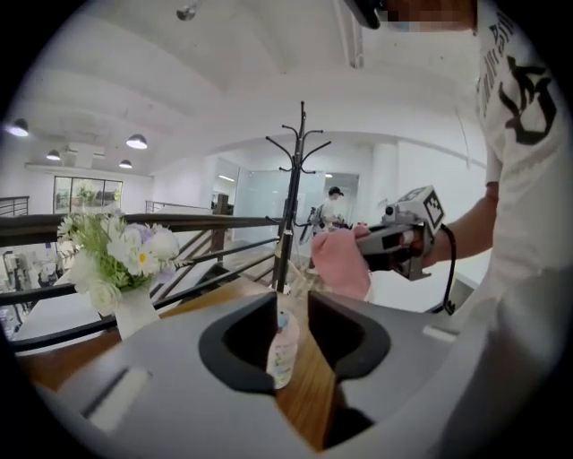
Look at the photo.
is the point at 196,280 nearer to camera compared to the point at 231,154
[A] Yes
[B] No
A

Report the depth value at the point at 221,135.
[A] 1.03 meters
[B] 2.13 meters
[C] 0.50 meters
B

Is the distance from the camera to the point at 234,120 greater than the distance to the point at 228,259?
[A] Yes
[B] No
B

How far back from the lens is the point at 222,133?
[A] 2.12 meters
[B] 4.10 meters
A

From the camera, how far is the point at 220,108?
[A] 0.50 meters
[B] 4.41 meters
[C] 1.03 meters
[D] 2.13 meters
D

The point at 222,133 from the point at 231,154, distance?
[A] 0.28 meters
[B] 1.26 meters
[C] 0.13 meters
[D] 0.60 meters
B

